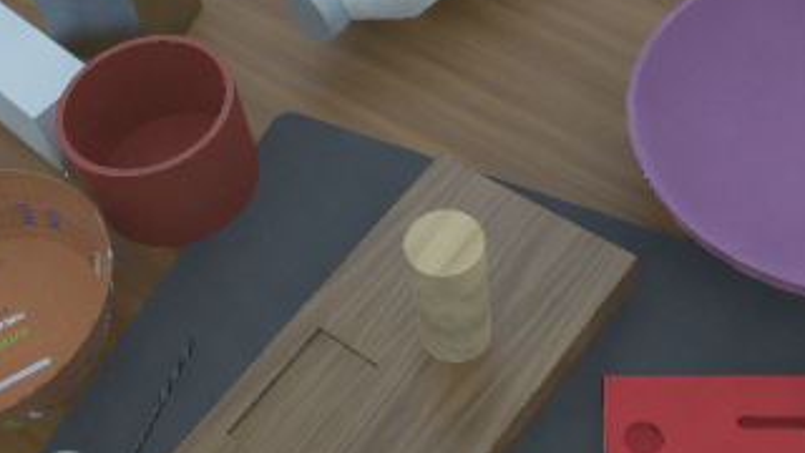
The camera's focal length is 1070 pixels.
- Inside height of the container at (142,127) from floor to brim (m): 0.048 m
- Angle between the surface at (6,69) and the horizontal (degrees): 0°
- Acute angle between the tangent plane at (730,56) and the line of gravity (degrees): 50°
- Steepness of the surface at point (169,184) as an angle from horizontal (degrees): 90°
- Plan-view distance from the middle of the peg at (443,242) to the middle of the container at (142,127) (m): 0.167 m
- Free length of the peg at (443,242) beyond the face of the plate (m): 0.062 m
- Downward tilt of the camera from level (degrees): 54°
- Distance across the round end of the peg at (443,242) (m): 0.027 m
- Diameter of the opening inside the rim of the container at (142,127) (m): 0.073 m
